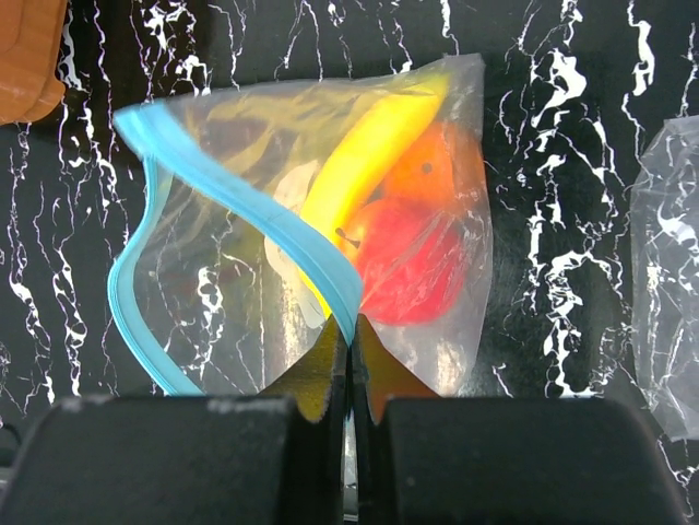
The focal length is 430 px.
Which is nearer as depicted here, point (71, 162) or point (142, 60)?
point (142, 60)

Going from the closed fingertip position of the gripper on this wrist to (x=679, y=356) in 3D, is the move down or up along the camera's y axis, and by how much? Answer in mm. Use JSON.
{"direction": "down", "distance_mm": 48}

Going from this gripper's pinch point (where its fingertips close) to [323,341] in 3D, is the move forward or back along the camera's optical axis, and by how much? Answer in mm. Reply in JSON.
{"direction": "back", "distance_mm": 35}

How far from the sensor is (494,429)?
33 millimetres

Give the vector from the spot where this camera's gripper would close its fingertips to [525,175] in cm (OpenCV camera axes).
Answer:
(13.7, -9.1, 18.5)

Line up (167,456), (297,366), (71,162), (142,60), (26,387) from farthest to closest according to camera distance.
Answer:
(26,387), (71,162), (142,60), (297,366), (167,456)

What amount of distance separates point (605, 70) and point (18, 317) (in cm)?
59.3

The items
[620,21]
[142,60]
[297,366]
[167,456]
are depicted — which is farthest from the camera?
[142,60]

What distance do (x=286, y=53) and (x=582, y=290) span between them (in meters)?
0.312

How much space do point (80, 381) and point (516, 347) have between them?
42.9 centimetres

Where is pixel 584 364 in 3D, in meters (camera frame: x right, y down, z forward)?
(0.184, 0.078, 0.338)

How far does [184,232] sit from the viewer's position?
39.1cm

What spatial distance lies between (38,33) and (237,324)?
302mm

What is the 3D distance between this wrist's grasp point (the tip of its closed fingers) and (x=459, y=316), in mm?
215

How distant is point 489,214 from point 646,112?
13.3 centimetres

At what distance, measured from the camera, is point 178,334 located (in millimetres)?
406

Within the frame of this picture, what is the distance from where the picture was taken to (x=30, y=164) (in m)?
0.426

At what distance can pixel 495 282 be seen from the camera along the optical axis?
34.7cm

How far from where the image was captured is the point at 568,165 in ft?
1.073

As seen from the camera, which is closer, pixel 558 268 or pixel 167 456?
pixel 167 456

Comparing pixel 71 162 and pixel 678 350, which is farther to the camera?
pixel 71 162

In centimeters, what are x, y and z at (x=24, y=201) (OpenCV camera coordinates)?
(-33.6, -6.7, 43.1)

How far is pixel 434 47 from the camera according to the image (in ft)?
1.111

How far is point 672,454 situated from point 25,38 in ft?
2.043

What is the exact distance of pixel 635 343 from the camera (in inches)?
12.96

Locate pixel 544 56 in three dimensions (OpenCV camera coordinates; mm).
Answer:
(145, -161, 323)

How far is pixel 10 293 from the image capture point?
446mm
